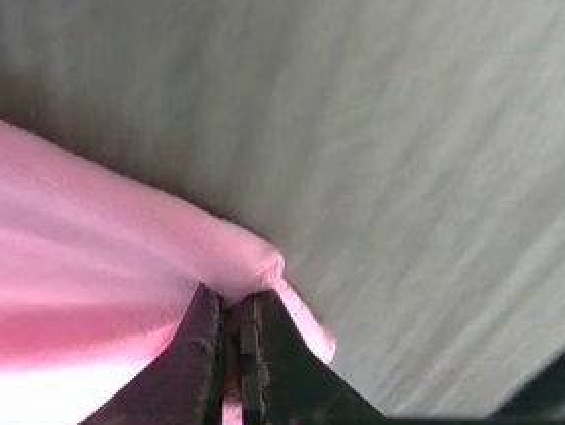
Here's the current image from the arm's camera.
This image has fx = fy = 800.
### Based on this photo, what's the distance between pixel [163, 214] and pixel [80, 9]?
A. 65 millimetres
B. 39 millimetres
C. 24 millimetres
B

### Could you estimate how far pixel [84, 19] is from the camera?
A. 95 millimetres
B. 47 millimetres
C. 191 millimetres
A

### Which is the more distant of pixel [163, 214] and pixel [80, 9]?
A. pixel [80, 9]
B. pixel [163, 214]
B

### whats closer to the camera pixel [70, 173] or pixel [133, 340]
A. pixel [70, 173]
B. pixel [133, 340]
A

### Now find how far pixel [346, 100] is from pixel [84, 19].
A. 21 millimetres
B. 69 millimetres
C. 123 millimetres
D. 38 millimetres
D

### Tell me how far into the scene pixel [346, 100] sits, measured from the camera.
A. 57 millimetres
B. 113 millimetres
B

